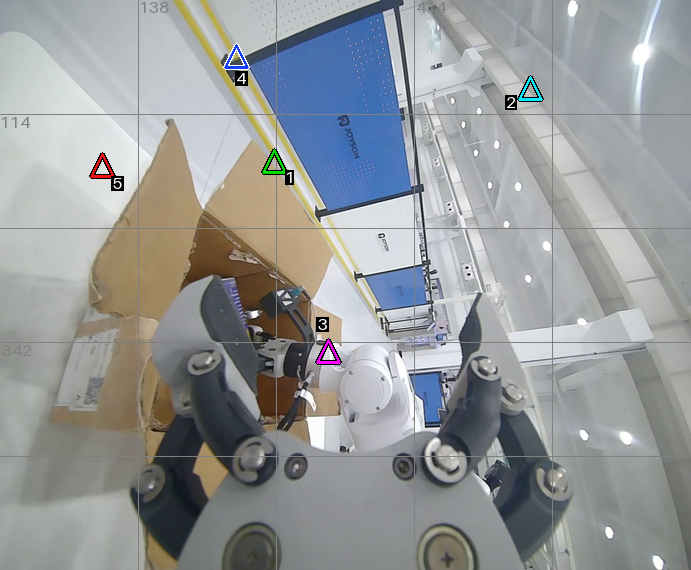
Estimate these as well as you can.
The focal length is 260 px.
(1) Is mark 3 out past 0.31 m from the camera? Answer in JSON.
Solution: {"result": true}
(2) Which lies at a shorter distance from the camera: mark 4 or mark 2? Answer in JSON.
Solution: {"result": "mark 4"}
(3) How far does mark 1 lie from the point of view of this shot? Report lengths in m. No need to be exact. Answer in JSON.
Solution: {"result_m": 2.16}
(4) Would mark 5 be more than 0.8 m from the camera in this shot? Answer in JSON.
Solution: {"result": false}
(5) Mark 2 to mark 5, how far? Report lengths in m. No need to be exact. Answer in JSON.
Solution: {"result_m": 7.84}
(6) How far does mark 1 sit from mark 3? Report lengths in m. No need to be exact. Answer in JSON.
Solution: {"result_m": 2.20}
